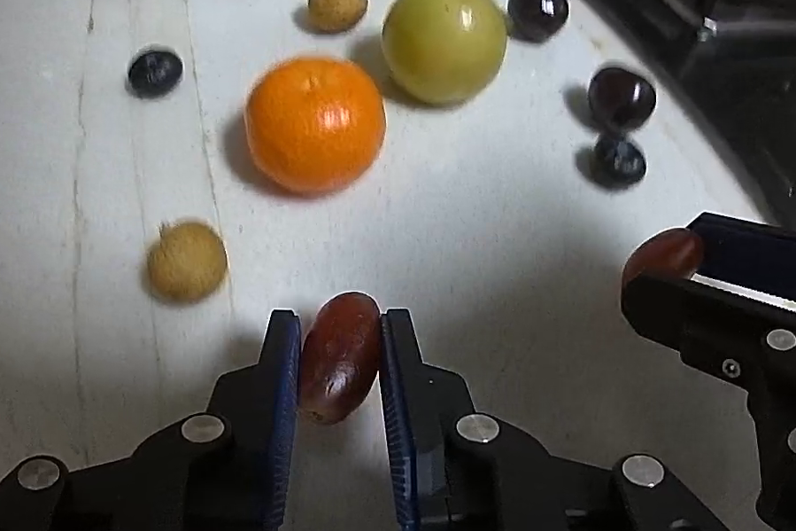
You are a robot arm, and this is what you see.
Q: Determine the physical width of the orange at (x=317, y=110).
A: 0.042 meters
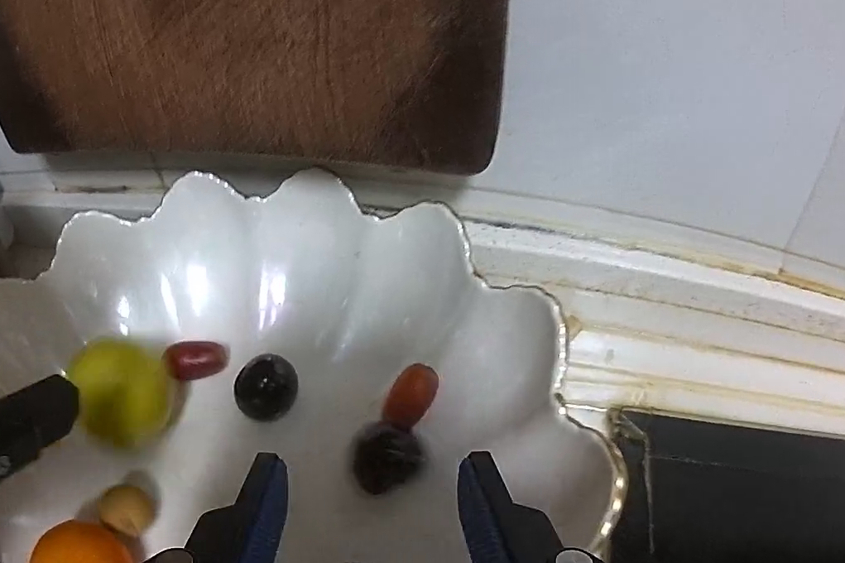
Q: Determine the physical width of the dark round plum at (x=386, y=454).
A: 0.029 meters
